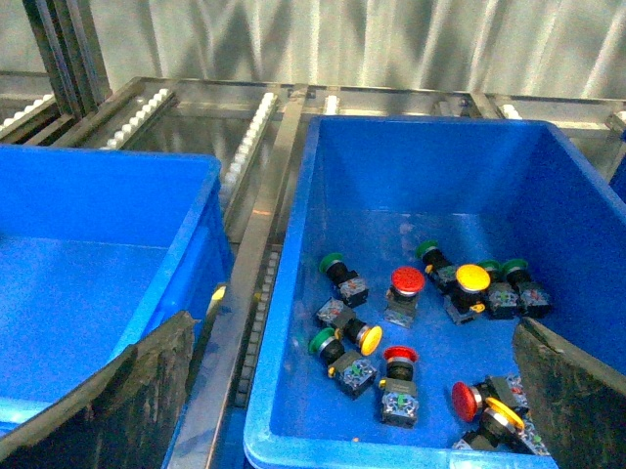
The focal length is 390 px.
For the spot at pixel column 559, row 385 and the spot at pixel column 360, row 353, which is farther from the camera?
The spot at pixel column 360, row 353

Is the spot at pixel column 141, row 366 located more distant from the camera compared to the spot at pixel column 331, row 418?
Nope

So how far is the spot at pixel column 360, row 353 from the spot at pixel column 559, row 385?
39.2 centimeters

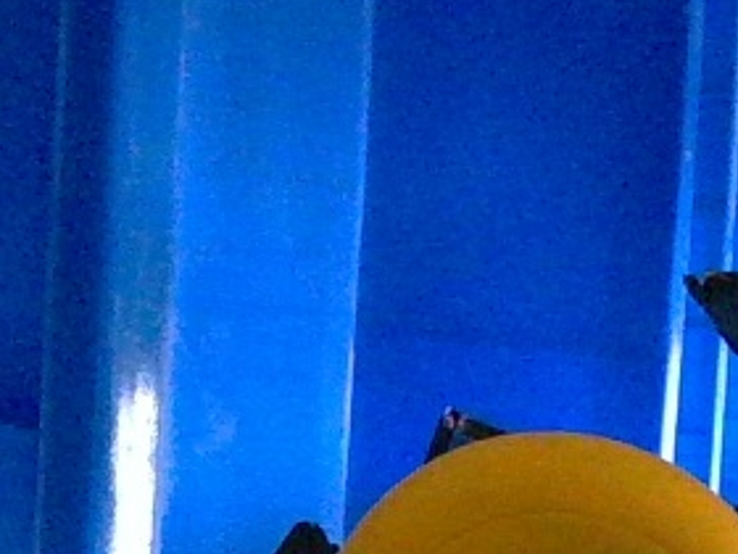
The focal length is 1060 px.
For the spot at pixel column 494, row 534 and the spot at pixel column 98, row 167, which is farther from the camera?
The spot at pixel column 98, row 167

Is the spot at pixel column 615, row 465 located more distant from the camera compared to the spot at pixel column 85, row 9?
Nope

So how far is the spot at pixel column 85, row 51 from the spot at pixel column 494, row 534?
12.9 centimeters

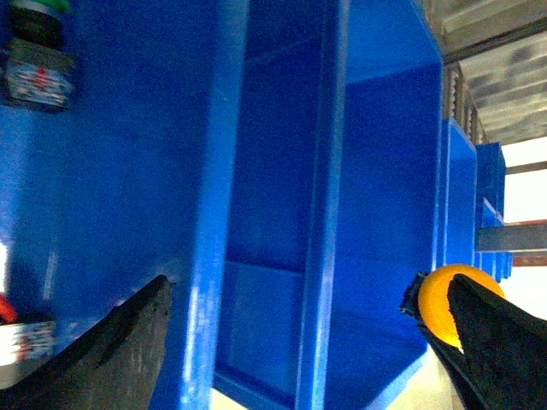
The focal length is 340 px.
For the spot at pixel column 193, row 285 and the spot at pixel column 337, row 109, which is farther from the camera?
The spot at pixel column 337, row 109

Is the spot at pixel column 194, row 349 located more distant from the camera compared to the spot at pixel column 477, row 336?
Yep

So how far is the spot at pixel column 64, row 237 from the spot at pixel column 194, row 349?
16.5 centimeters

